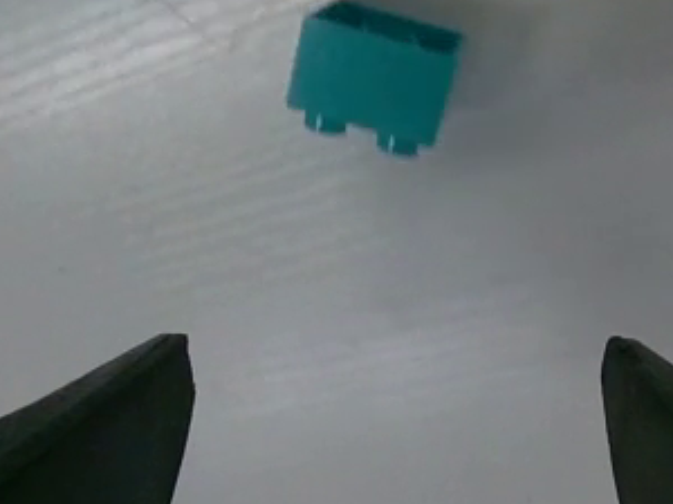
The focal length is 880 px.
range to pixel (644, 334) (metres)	0.217
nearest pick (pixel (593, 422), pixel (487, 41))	pixel (487, 41)
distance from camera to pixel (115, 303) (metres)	0.243
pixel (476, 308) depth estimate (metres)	0.223
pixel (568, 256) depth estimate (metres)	0.213
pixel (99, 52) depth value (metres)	0.217
